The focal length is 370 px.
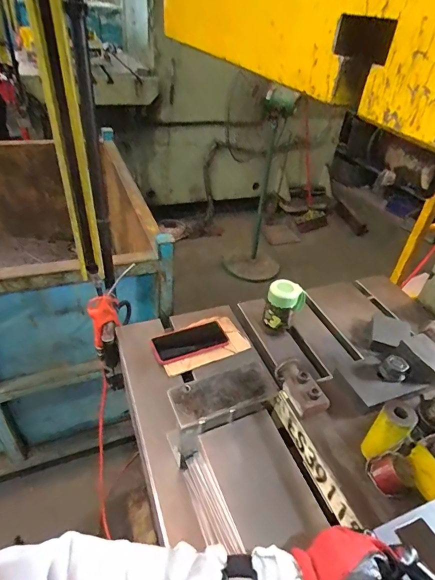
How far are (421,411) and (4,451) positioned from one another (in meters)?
1.460

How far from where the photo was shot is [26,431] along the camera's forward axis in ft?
4.476

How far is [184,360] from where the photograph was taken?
0.790 m

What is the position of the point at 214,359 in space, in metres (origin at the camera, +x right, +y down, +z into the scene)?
(-0.007, 0.152, 0.804)

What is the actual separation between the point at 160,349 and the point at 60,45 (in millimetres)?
579

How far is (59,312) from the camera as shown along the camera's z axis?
43.34 inches

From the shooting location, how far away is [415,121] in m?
0.155

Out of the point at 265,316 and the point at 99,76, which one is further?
the point at 99,76

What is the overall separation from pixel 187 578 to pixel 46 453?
1.434 m

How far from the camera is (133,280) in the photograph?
110.3 centimetres

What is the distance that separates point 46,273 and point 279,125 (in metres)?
1.951

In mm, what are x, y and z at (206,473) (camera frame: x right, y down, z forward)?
(-17, 283, 570)

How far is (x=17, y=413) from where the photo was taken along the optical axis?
1272 millimetres

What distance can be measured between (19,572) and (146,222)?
1.172m

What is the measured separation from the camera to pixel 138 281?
1.109 meters

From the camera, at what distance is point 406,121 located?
0.159 metres

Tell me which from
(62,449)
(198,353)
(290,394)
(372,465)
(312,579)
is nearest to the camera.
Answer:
(312,579)

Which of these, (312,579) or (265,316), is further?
(265,316)

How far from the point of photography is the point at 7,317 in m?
1.045

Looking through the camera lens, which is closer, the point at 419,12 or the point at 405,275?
the point at 419,12

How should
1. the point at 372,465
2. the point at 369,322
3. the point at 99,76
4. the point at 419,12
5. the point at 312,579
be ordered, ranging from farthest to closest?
the point at 99,76 → the point at 369,322 → the point at 372,465 → the point at 312,579 → the point at 419,12

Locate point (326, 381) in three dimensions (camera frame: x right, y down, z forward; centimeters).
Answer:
(18.6, 15.6, 62.8)

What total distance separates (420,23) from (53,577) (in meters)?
0.395
